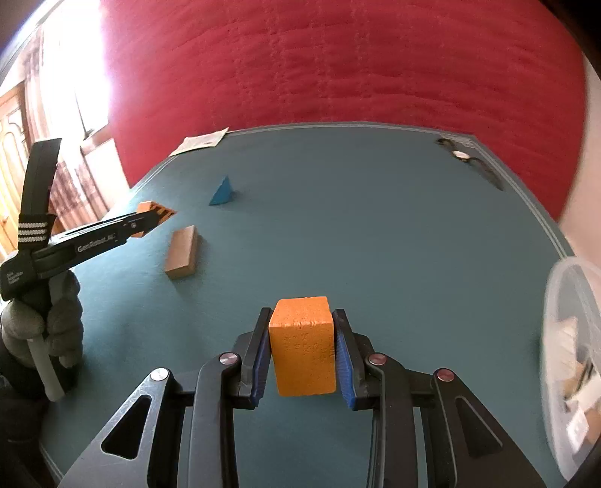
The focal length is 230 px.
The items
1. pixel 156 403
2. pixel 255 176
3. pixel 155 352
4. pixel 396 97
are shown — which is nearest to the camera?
pixel 156 403

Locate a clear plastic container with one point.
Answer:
[571,360]

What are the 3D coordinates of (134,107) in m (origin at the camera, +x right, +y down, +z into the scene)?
(-0.572, -0.505, 0.519)

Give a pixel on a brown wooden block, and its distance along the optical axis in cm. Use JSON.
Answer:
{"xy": [181, 256], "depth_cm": 19.7}

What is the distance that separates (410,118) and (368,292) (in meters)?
0.485

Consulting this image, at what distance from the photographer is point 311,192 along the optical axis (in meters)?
0.267

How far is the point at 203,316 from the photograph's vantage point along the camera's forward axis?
0.167m

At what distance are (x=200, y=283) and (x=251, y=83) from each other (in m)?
0.520

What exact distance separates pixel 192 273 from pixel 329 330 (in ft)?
0.495

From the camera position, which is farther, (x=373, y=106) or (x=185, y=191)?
(x=373, y=106)

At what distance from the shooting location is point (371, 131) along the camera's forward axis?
16.04 inches

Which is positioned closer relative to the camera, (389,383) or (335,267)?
(389,383)

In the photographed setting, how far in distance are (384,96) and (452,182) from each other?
0.305 m

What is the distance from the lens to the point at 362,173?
287 mm

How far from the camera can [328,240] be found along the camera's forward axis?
0.208 meters

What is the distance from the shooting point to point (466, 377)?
0.349 ft

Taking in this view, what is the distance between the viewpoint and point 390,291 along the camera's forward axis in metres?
0.163

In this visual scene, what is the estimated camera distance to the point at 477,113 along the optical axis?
0.358 meters

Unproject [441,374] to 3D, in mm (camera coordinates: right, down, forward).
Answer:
(51, 44, 65)
